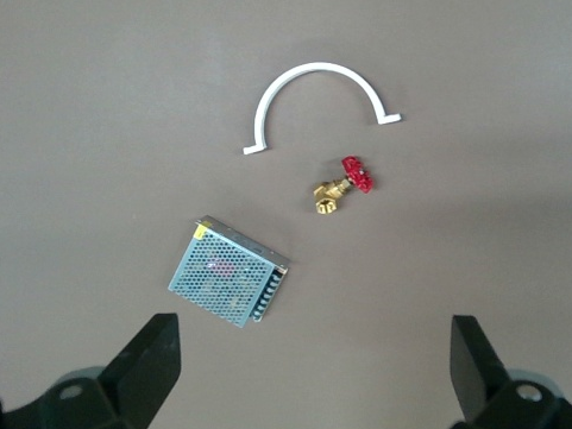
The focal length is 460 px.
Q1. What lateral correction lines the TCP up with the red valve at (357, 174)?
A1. Looks like 2.6 cm right.

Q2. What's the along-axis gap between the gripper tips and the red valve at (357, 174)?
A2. Around 39.1 cm to go.

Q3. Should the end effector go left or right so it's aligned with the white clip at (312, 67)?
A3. left

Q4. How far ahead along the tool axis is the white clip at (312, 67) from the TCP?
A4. Roughly 41.7 cm ahead of the tips.

